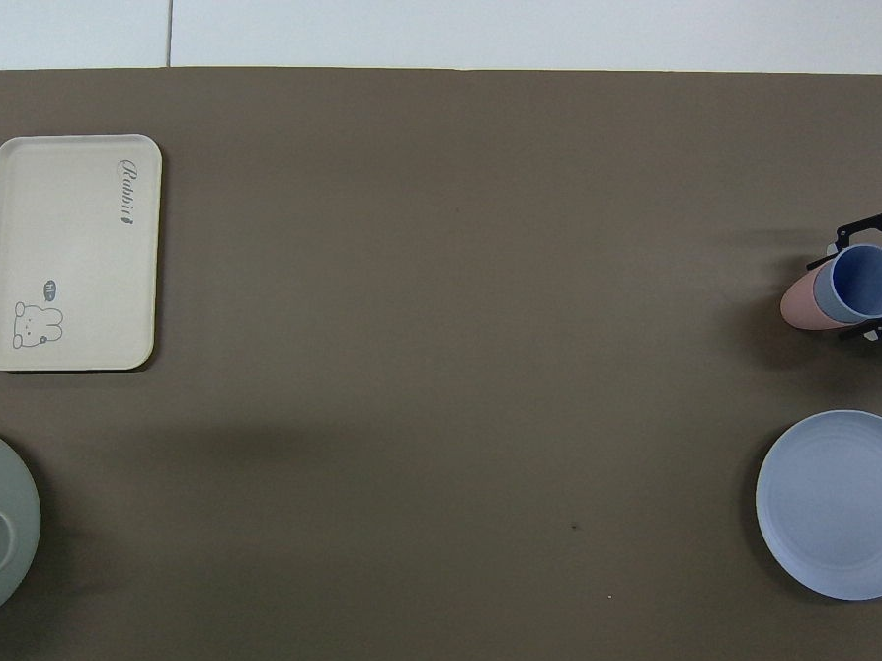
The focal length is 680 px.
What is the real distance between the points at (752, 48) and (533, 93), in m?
0.301
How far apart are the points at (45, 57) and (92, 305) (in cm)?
35.5
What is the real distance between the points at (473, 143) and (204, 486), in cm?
55.7
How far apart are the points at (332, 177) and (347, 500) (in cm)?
41.6
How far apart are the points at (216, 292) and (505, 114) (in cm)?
44.4
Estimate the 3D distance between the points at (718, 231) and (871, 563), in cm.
44.7
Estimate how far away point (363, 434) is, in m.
0.845
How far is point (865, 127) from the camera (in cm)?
88.9
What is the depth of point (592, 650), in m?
0.816
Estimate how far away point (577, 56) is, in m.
0.906
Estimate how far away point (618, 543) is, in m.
0.834
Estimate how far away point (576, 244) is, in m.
0.876
